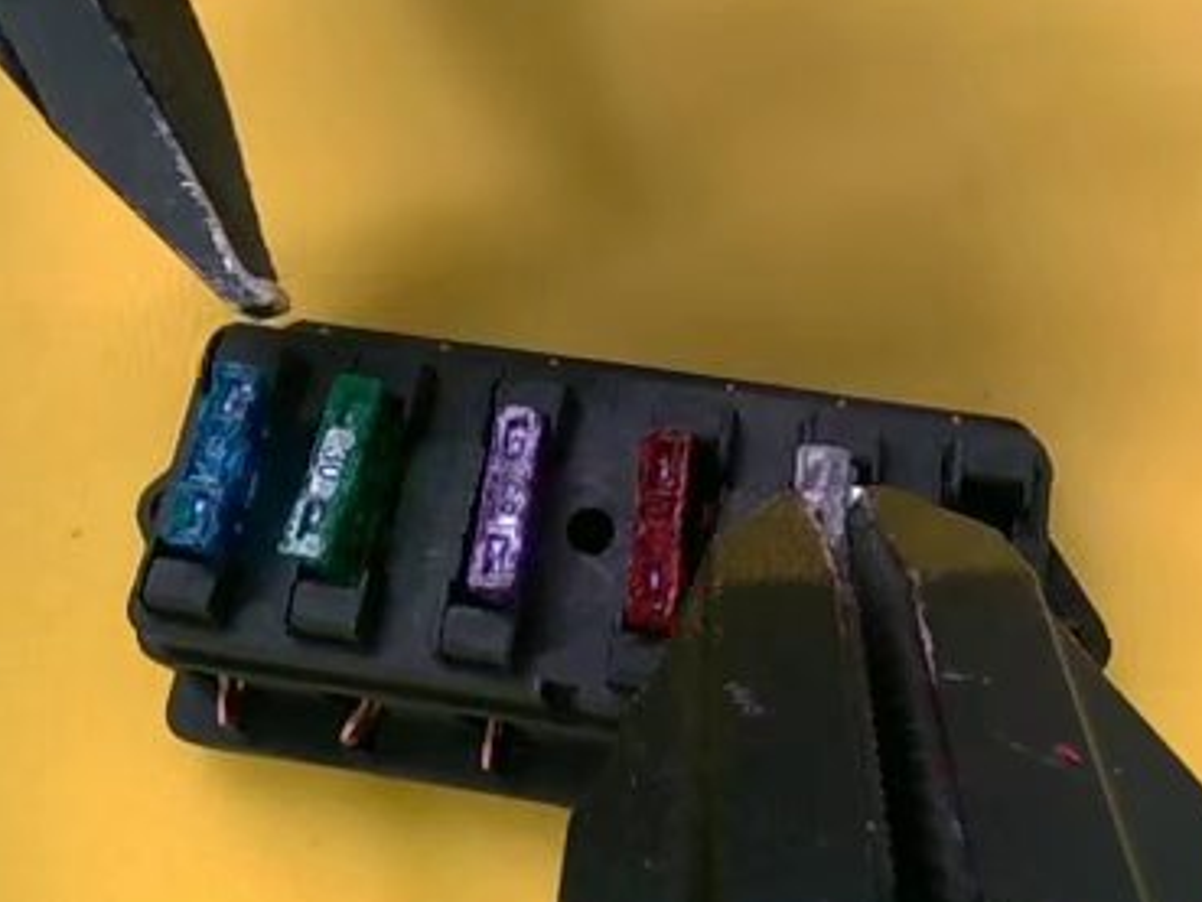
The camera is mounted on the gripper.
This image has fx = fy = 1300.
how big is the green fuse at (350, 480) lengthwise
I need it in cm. 2
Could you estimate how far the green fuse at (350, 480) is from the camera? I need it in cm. 13
